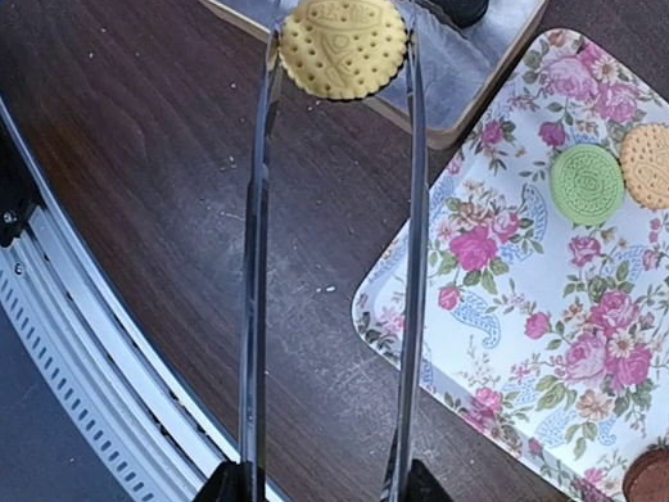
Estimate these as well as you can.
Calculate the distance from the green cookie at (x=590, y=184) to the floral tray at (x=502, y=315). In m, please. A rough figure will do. 0.09
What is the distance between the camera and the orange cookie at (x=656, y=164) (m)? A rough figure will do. 0.19
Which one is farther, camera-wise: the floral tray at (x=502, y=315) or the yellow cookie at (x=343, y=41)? floral tray
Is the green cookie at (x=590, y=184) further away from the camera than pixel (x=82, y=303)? No.
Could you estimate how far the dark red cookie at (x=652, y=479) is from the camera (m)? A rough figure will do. 0.19
